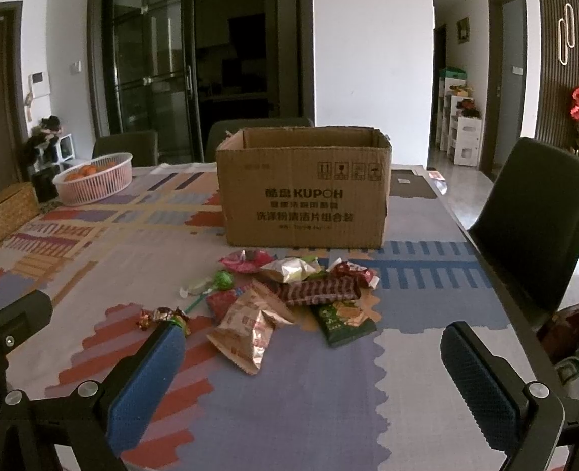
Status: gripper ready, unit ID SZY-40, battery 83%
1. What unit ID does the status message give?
SZY-40
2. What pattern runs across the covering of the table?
It has stripes in several colours, including reddish and bluish bands.
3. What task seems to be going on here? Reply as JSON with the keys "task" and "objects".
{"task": "picking up or sorting small packets on a table, possibly into or out of a box", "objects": ["small wrapped packets", "cardboard box"]}
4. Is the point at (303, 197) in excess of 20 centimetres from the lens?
Yes.
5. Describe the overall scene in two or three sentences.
A dining table with a striped covering holds a cardboard box and a loose group of small wrapped packets in various colours. A basket sits toward the left, and dark chairs stand around the table. Two dark gripper jaws with bluish pads reach in from the bottom corners.
